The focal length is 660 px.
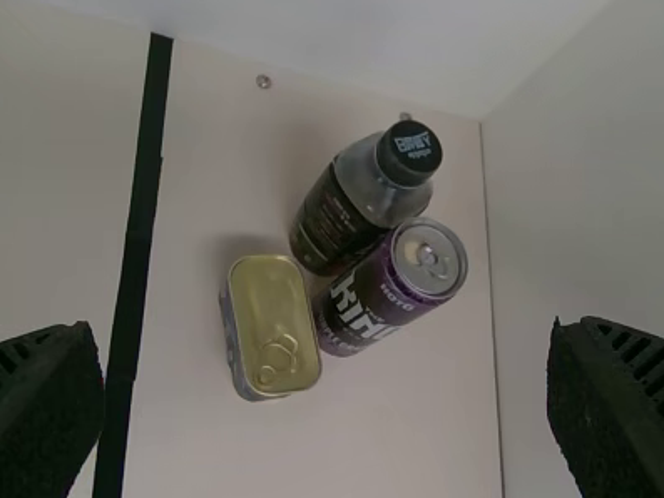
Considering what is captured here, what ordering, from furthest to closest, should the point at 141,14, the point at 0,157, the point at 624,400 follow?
the point at 141,14 → the point at 0,157 → the point at 624,400

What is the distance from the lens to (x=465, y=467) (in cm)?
52.7

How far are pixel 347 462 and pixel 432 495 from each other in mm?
78

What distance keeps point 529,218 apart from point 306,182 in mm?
196

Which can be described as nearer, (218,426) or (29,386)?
(29,386)

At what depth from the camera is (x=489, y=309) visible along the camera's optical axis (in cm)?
59.5

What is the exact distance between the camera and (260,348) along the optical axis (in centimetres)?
45.4

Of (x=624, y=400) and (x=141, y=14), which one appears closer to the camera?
(x=624, y=400)

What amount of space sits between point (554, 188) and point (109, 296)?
0.361m

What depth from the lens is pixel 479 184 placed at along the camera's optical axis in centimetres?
64.5

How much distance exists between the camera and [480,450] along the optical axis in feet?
1.765

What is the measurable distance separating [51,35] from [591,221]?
1.454 ft

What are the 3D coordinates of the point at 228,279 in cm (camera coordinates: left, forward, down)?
(7.2, 46.7, 2.2)

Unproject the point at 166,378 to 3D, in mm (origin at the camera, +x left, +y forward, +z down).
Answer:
(117, 468, 92)

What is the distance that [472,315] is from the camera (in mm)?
586

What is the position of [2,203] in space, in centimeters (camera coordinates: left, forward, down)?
(22.9, 47.5, -3.1)

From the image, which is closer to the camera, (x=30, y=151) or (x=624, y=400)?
(x=624, y=400)

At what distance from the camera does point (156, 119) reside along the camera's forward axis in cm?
54.3

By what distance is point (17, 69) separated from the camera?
20.32 inches

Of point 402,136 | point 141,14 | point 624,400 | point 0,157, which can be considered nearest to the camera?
point 624,400

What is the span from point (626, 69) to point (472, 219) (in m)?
0.195

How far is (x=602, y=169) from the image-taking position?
19.32 inches

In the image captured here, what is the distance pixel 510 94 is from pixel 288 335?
336 millimetres
